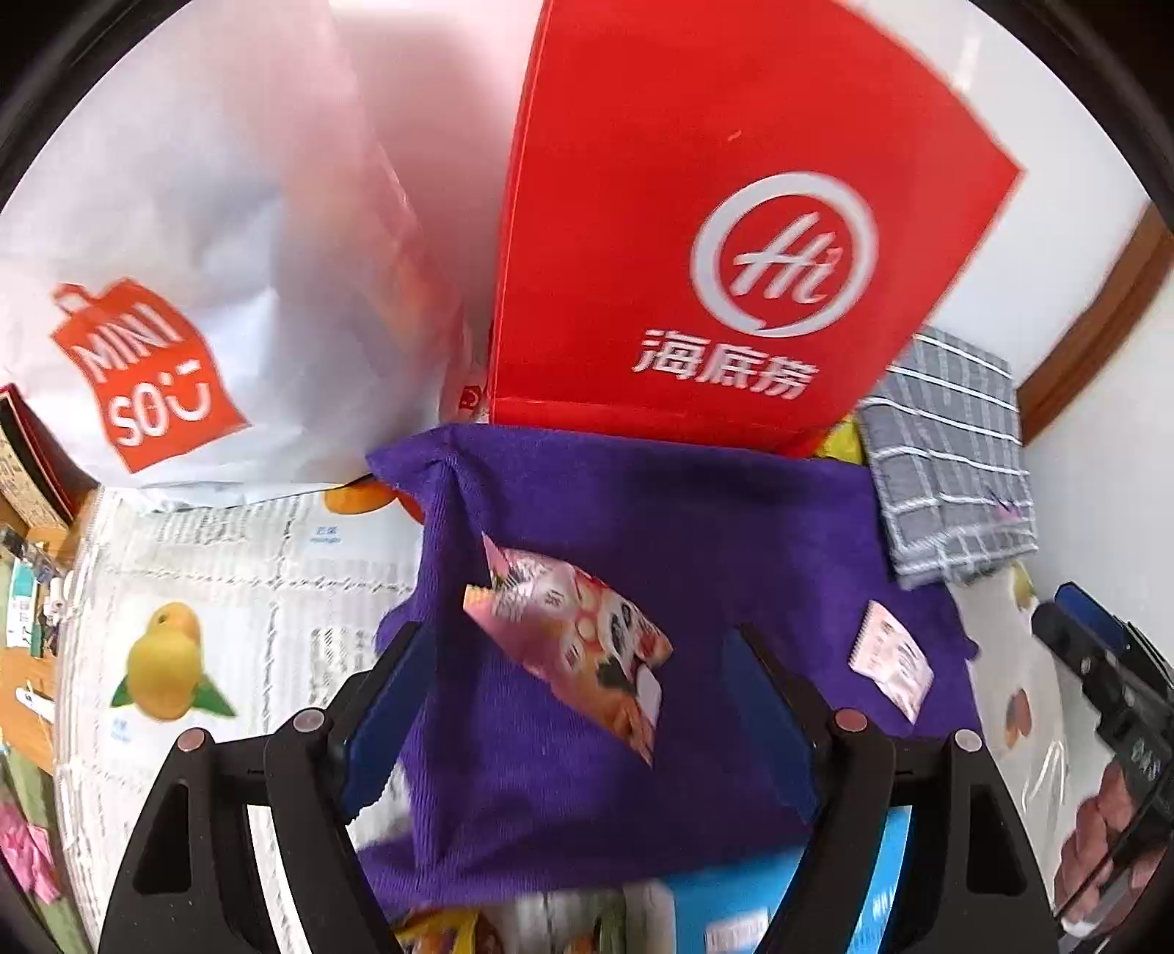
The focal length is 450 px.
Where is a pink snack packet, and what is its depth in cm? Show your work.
Position in the image: (552, 617)
Opposite edges: (544, 680), (610, 588)
Size in pixels = √((610 − 544)² + (680 − 588)²) = 113 px
Physical size ≈ 4.3 cm
Depth = focal length × physical size ÷ size in pixels = 450 × 4.3 ÷ 113 = 17.1 cm
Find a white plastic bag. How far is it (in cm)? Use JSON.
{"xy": [226, 312], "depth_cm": 10.1}
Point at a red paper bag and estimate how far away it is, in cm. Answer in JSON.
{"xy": [748, 194], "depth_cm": 12.3}
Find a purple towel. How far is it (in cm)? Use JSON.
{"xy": [527, 796], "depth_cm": 16.1}
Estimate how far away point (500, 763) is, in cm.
16.7
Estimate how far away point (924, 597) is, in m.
0.241
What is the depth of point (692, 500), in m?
0.255
